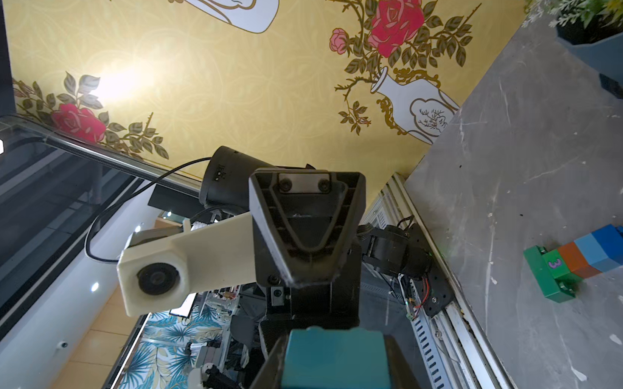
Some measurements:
- Please compare pixel x=522, y=295 and pixel x=185, y=3 and say which is nearer to the camera.
Options: pixel x=185, y=3 | pixel x=522, y=295
- pixel x=522, y=295
- Find the distance between pixel x=558, y=225 and pixel x=229, y=76.
Options: 104.9 cm | 68.3 cm | 44.5 cm
- 68.3 cm
- What's the spatial distance between pixel x=613, y=194 and pixel x=377, y=78?
Options: 140.7 cm | 47.4 cm | 242.4 cm | 81.7 cm
- 47.4 cm
- What's the camera's distance to pixel x=377, y=78?
Options: 43.8 cm | 30.8 cm | 62.2 cm
- 62.2 cm
- Pixel x=558, y=225 — depth?
Options: 47.5 cm | 33.1 cm | 98.2 cm | 68.3 cm
- 33.1 cm
